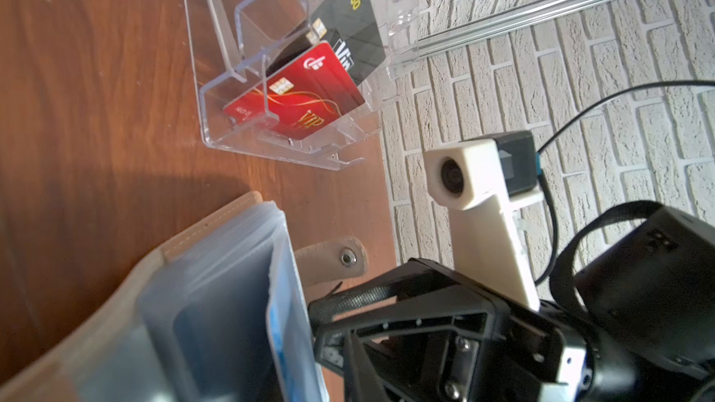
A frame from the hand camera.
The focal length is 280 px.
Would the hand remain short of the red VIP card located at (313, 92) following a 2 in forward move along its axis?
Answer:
yes
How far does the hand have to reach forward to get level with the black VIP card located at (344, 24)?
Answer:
0.079 m
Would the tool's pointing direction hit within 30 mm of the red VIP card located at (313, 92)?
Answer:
no
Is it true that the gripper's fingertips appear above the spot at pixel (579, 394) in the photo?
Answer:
yes
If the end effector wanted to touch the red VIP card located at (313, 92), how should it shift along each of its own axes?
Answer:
left by 0.004 m, up by 0.064 m, forward by 0.087 m
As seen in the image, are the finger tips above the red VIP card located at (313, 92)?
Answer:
no
